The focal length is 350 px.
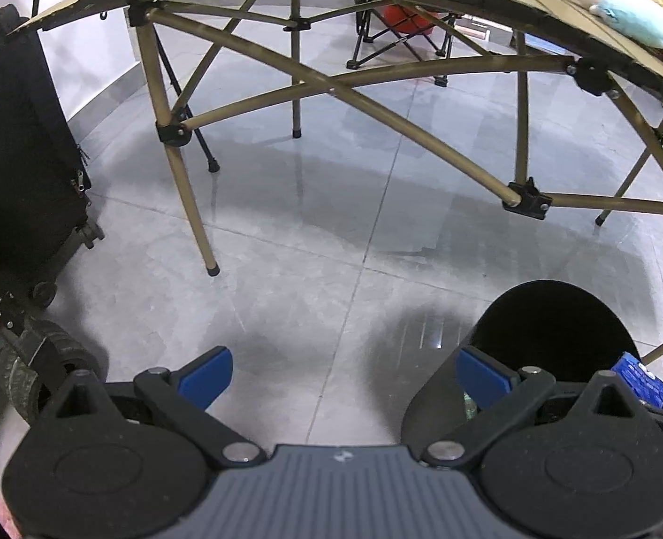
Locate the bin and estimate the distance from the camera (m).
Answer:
[548, 326], 0.335 m

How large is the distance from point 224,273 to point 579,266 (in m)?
0.739

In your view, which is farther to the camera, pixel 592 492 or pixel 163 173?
pixel 163 173

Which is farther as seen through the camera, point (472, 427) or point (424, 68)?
point (424, 68)

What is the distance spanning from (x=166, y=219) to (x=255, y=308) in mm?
295

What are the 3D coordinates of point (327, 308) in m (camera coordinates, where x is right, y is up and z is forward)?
(-0.007, -0.064, 0.575)

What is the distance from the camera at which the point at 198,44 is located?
1.217m

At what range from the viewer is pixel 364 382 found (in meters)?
0.508

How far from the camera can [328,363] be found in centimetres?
52.5

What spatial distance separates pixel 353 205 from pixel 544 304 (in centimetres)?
45.5

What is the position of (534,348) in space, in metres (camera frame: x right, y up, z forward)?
(0.245, -0.097, 0.367)

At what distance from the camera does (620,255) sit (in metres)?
0.660

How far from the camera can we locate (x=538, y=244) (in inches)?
26.16

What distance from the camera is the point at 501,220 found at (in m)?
0.694

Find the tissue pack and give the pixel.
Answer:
(643,378)

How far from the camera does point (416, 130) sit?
272mm

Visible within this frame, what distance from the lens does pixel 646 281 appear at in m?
0.620

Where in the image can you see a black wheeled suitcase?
[19,161]

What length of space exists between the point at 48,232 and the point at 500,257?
88.3 cm

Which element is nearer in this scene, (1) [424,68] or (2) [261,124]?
(1) [424,68]
